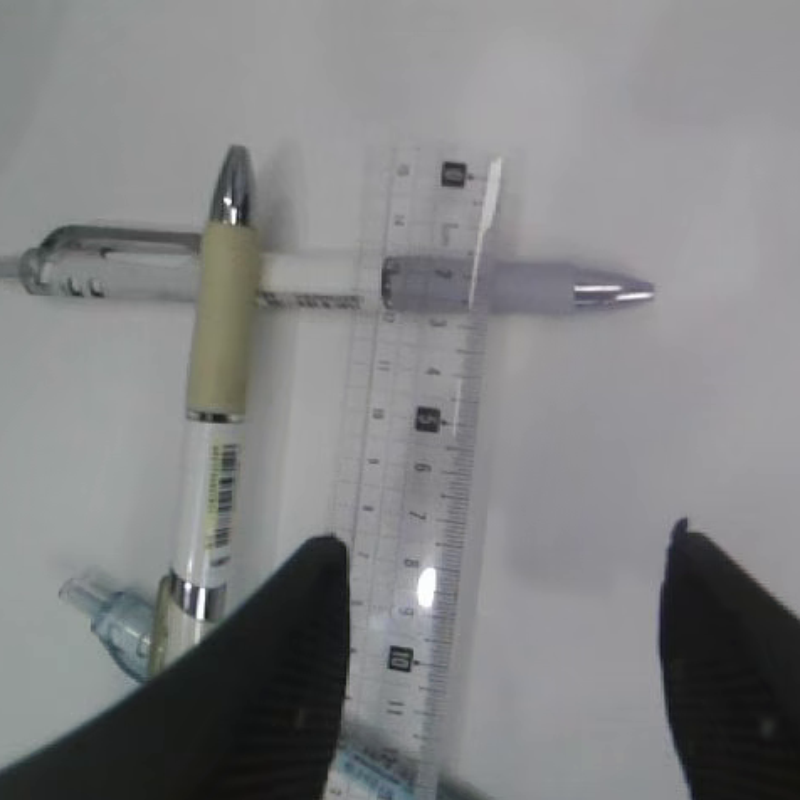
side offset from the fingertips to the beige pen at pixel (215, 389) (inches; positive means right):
-2.2
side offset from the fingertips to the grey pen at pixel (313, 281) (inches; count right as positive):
-1.6
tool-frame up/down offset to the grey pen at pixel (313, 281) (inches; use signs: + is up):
1.1
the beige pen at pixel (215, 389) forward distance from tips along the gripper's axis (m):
0.052
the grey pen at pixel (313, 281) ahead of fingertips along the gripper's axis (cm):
6.8
